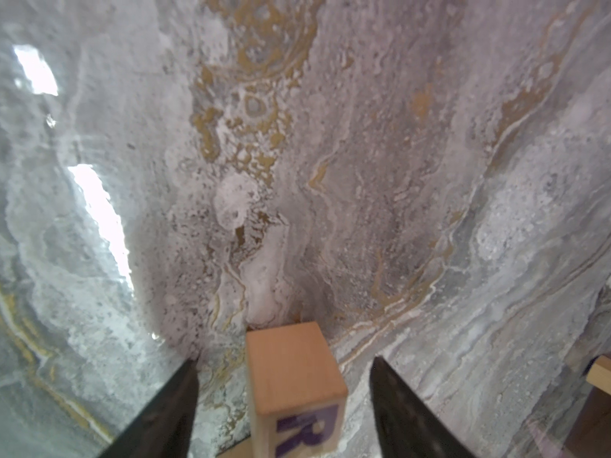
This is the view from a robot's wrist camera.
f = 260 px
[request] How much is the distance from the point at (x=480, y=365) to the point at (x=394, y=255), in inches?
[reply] approx 4.4 in
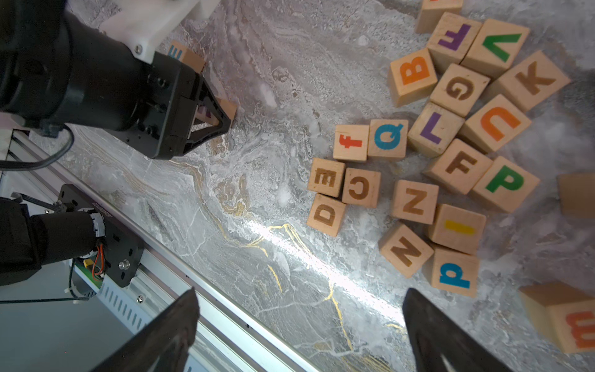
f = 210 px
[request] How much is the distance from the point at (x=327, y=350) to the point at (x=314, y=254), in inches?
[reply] approx 3.7 in
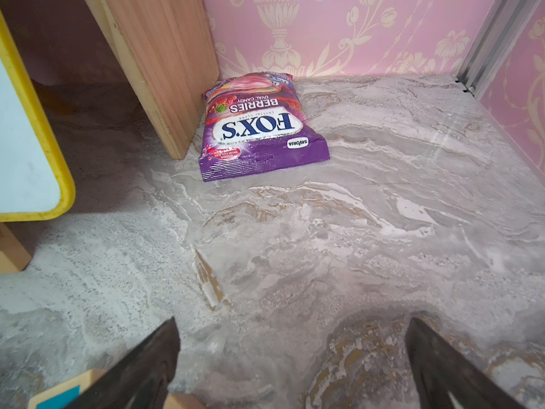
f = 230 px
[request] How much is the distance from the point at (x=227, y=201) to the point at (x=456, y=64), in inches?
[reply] approx 17.6 in
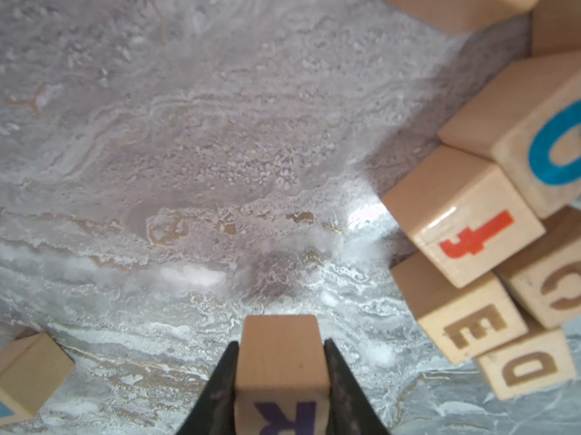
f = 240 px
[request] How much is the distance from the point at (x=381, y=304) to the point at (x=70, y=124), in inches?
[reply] approx 6.2 in
